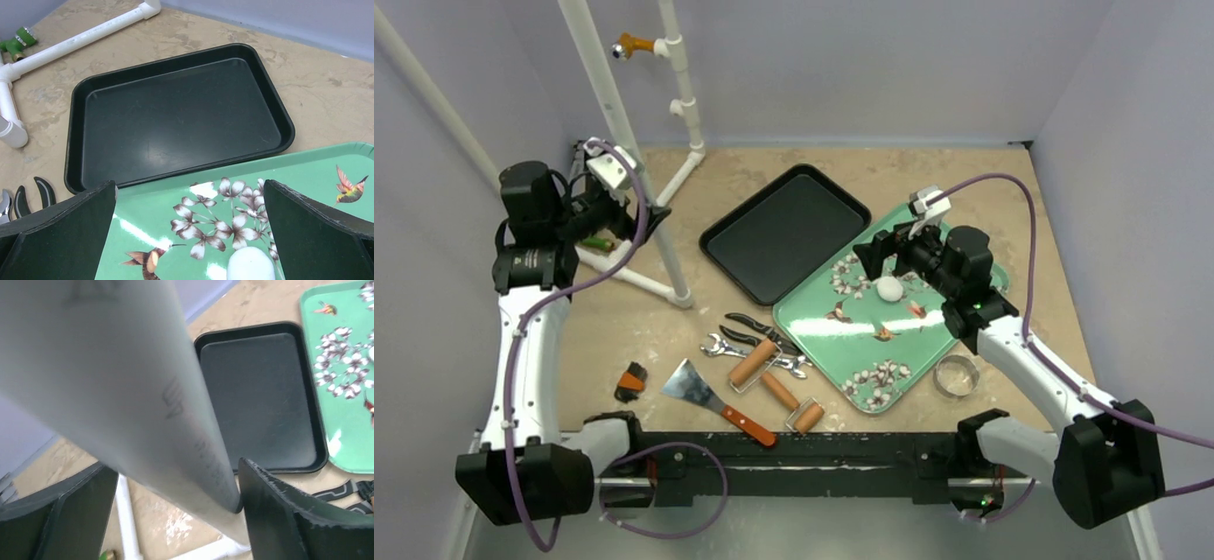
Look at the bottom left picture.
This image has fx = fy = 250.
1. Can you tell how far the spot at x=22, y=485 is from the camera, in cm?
About 55.1 centimetres.
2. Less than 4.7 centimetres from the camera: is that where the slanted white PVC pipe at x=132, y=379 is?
no
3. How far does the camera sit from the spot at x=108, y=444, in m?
Roughly 0.073 metres from the viewpoint.
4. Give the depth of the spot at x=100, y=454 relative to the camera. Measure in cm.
About 7.9 centimetres.
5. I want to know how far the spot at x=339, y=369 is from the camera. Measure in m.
Looks like 0.484 metres.
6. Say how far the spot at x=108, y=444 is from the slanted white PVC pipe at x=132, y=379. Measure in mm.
Straight line: 23 millimetres.
